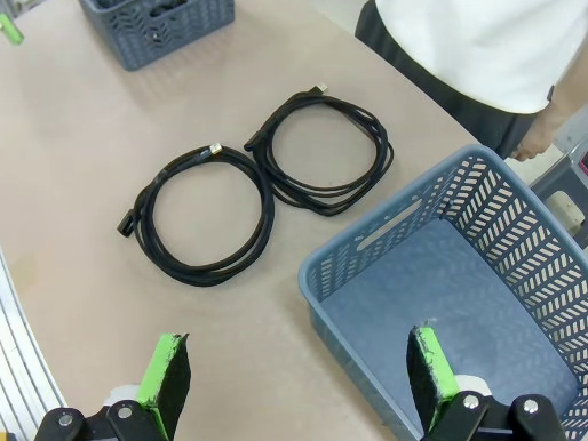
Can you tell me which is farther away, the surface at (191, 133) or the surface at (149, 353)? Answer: The surface at (191, 133)
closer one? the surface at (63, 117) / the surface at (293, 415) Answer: The surface at (293, 415)
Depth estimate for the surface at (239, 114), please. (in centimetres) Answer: 53.3 centimetres
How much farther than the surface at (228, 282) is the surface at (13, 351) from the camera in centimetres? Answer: 8.9 centimetres
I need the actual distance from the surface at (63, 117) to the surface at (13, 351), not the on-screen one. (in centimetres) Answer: 37.3 centimetres
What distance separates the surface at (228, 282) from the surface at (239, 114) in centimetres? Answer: 23.0 centimetres
